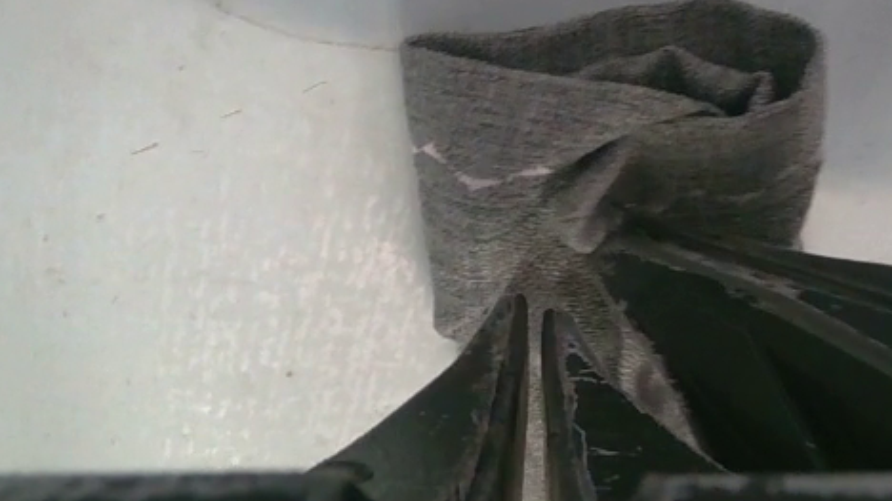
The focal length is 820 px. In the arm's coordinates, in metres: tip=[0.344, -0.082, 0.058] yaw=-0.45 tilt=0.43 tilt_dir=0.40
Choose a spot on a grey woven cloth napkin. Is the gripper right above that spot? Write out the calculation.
Grey woven cloth napkin: pixel (626, 115)
Spot straight below the gripper: (498, 260)
Gap right in the image ~ 0.024 m
Gap up in the image ~ 0.031 m
Image right, in the arm's axes = (cos(yaw), sin(yaw)) = (cos(-0.45), sin(-0.45)) = (0.900, -0.435)
Image up, in the arm's axes = (-sin(yaw), cos(yaw)) = (0.435, 0.900)
Move = gap right * image right + gap up * image up = 0.024 * (0.900, -0.435) + 0.031 * (0.435, 0.900) = (0.035, 0.017) m
New position = tip + move = (0.344, -0.082) + (0.035, 0.017) = (0.379, -0.065) m
Distance to move = sqrt(0.035**2 + 0.017**2) = 0.039 m
Lined up (within 0.02 m)? 0.039 >= 0.02, so no
